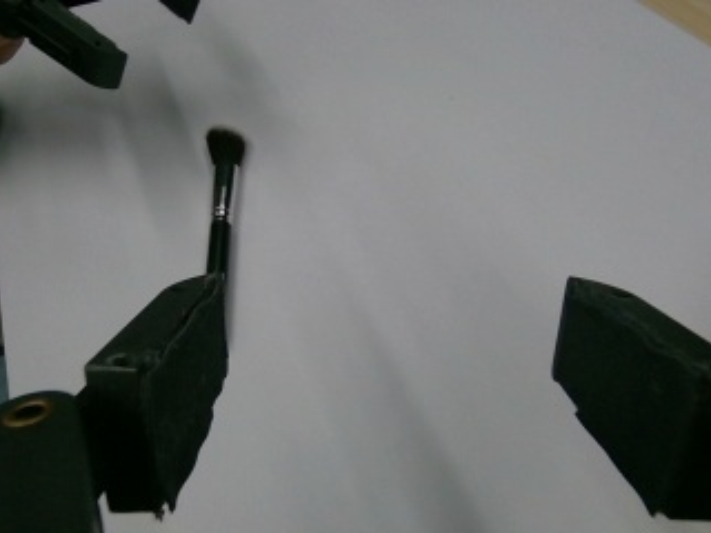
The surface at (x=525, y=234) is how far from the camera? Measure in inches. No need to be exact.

11

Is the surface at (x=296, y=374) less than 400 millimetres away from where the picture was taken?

yes

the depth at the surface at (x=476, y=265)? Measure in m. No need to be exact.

0.26

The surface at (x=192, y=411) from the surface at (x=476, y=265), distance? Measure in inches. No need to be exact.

8

